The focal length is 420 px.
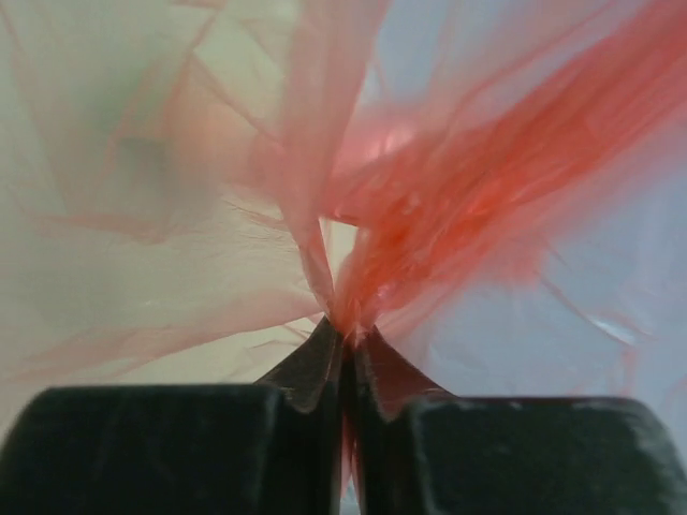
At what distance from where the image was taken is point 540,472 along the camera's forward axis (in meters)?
0.030

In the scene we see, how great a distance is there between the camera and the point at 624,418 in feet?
0.105

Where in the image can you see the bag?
[429,204]

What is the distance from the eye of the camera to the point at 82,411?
33mm

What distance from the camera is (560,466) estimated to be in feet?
0.098

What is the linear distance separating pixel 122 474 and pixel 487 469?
2.6cm

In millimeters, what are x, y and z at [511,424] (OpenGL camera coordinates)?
(12, -12, -32)

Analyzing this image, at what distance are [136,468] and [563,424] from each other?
32mm

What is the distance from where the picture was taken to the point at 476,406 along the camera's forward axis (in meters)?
0.033

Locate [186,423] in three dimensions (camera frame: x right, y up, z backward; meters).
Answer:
(-0.013, -0.012, -0.032)

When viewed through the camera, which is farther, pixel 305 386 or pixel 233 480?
pixel 305 386

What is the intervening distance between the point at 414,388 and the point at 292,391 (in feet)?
0.074

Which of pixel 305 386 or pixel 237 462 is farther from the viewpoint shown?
pixel 305 386

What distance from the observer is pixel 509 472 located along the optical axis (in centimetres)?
3.0

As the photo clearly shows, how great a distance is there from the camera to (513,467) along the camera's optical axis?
30 mm

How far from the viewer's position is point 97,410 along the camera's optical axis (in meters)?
0.033

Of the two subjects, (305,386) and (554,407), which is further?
(305,386)
